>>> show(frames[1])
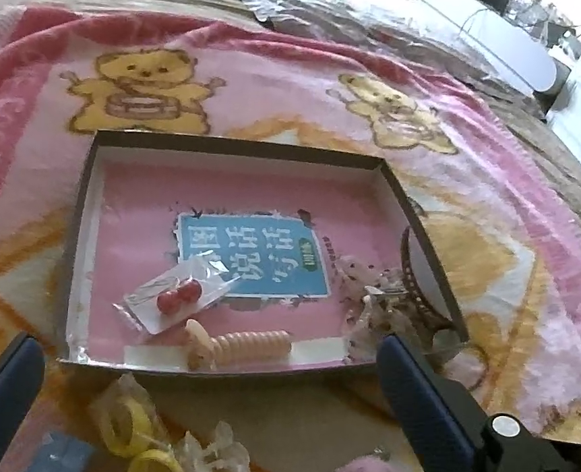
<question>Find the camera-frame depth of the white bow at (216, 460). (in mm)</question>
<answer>204 mm.</answer>
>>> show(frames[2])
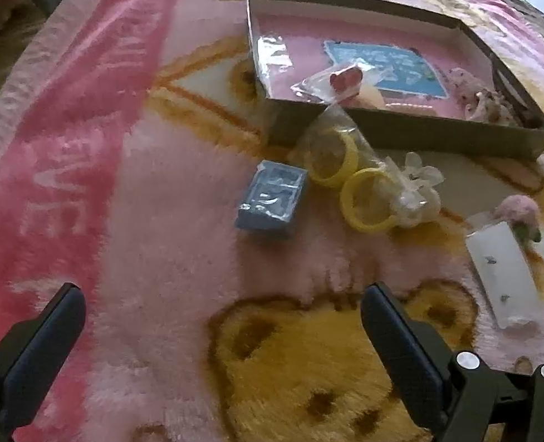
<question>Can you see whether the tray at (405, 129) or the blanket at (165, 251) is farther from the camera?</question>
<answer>The tray.</answer>
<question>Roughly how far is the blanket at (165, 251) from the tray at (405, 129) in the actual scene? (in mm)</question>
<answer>182 mm.</answer>
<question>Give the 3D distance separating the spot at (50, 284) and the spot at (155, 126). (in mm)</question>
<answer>138 mm.</answer>
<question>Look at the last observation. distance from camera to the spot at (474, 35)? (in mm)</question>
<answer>347 mm.</answer>
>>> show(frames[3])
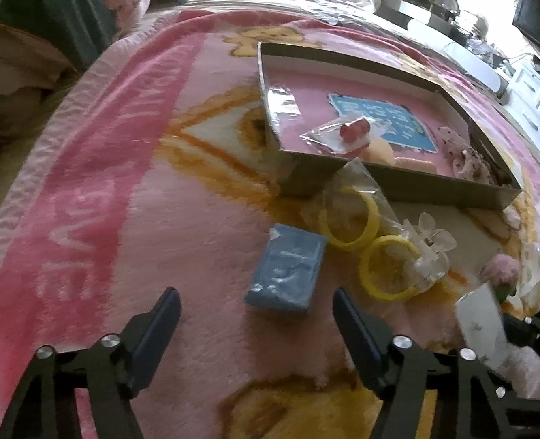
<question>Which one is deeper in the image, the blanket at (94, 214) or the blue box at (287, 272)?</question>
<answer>The blanket.</answer>
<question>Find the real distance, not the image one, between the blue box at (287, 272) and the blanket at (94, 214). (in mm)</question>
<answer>138 mm.</answer>
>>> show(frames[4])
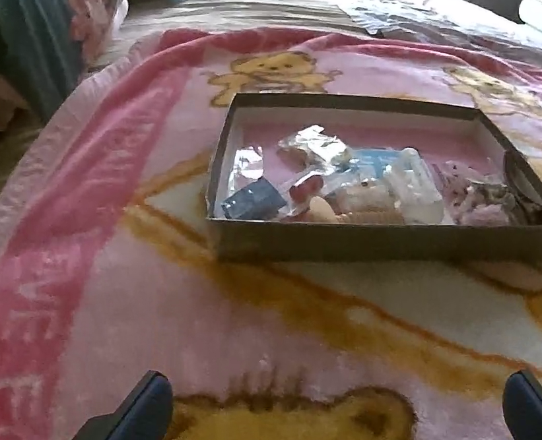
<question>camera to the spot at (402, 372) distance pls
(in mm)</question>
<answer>220 mm.</answer>
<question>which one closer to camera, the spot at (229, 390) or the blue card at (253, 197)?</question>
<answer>The spot at (229, 390).</answer>
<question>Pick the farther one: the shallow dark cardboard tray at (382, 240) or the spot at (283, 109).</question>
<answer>The spot at (283, 109).</answer>
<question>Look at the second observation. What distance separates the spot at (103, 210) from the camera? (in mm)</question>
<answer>192 mm.</answer>
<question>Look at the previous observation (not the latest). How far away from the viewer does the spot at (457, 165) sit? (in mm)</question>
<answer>211 mm.</answer>
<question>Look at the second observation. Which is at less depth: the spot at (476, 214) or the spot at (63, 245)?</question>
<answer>The spot at (63, 245).</answer>
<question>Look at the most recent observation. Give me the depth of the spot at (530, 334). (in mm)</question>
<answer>235 mm.</answer>
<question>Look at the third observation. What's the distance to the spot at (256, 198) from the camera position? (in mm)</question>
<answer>166 mm.</answer>
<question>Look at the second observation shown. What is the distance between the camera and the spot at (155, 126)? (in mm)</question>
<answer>238 mm.</answer>
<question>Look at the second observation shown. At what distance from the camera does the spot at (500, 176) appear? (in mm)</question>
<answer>252 mm.</answer>
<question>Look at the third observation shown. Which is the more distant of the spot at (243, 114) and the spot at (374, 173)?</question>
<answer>The spot at (243, 114).</answer>
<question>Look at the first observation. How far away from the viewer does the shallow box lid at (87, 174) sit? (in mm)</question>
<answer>310 mm.</answer>
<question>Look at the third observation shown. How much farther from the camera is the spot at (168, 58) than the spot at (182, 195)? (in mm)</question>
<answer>133 mm.</answer>
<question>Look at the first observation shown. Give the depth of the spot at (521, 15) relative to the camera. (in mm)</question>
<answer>1718 mm.</answer>
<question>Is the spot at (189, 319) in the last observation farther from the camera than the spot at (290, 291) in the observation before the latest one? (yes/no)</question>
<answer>Yes.</answer>
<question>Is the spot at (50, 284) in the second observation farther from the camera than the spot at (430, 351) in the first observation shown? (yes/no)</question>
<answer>No.</answer>
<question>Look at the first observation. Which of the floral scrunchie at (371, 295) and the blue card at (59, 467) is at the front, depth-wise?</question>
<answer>The blue card.</answer>
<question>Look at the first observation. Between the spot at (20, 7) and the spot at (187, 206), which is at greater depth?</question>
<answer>The spot at (20, 7).</answer>
